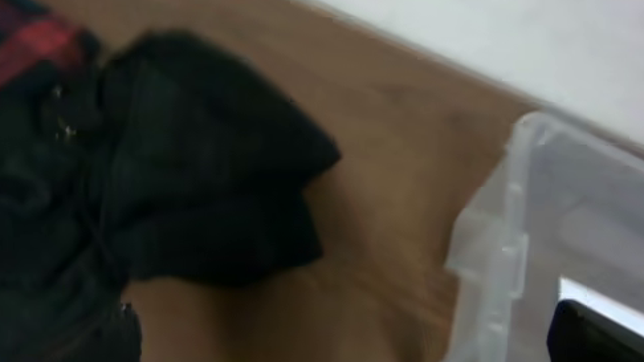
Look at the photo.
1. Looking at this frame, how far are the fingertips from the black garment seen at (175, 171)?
24 centimeters
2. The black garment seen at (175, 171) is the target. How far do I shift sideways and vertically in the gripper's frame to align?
left: 11 centimeters, down: 6 centimeters
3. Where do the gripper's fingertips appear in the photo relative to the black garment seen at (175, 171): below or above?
below
